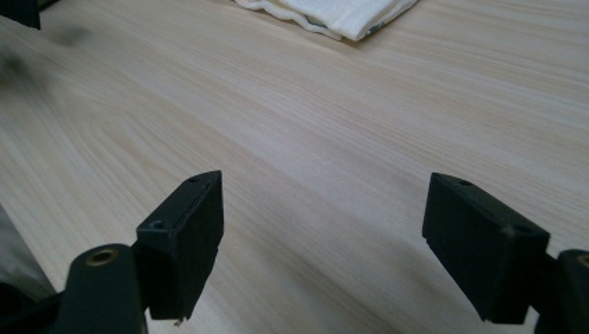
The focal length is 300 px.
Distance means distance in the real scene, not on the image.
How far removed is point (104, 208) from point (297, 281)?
11.2 centimetres

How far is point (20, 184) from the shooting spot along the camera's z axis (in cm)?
18.2

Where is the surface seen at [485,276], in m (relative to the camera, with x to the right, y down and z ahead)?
(0.043, 0.025, 0.068)

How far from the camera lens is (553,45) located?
154mm

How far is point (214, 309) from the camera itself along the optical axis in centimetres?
12.1

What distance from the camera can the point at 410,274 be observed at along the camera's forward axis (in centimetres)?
11.3

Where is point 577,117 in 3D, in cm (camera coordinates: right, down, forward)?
(12.4, -2.2, 13.2)

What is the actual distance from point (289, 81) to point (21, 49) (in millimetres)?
267

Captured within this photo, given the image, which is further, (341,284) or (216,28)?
(216,28)

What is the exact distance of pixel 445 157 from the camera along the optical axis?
13.5cm

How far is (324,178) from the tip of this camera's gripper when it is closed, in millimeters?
30

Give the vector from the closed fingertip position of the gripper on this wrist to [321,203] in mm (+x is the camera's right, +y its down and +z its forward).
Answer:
(3, 10, 23)

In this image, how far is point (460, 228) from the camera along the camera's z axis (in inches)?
3.04

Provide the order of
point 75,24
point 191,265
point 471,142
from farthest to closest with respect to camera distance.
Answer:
point 75,24 → point 471,142 → point 191,265

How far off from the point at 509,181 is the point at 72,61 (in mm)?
305

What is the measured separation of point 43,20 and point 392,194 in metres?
0.37

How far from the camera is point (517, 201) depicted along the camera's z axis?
4.68 inches

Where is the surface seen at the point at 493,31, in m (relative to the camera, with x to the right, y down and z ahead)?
(0.112, -0.076, 0.168)

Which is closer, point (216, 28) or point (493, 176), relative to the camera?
point (493, 176)

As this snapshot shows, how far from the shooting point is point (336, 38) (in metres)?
0.19

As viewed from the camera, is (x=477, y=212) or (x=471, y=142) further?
(x=471, y=142)

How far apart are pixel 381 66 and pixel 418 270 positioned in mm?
112

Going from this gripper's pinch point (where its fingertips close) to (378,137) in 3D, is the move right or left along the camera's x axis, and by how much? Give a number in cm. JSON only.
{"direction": "right", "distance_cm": 3.2}

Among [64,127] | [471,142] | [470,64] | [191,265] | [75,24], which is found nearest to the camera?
[191,265]

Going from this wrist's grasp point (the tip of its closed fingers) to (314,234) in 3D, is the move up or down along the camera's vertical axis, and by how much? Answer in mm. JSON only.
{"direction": "down", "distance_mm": 22}

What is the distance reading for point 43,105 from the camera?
0.719 feet

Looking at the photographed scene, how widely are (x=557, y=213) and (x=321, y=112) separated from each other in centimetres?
10.9
